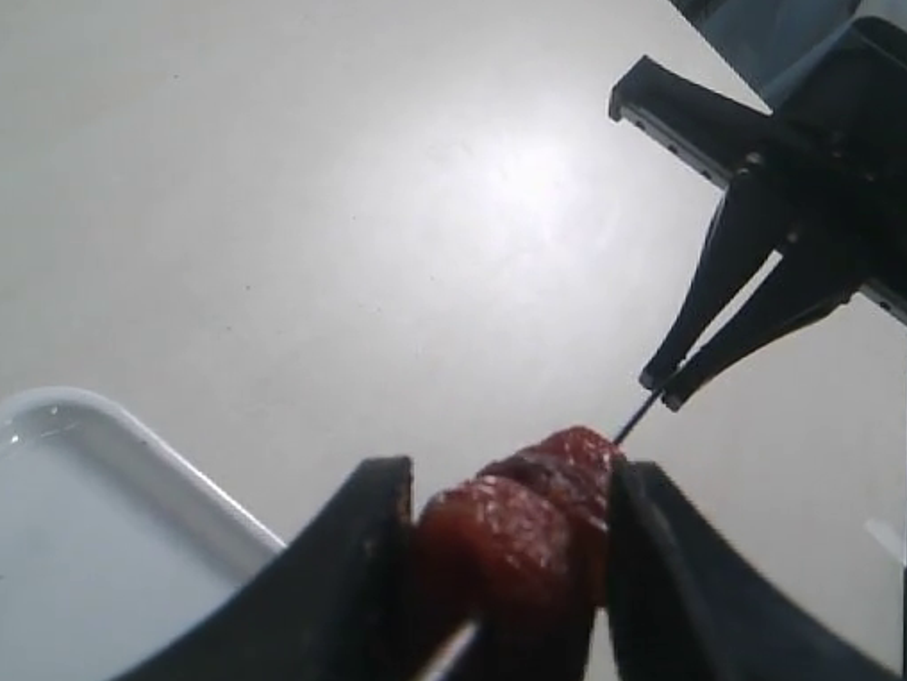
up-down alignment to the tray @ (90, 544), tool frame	down 11 centimeters
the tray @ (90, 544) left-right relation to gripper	left
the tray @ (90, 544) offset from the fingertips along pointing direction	14 centimeters
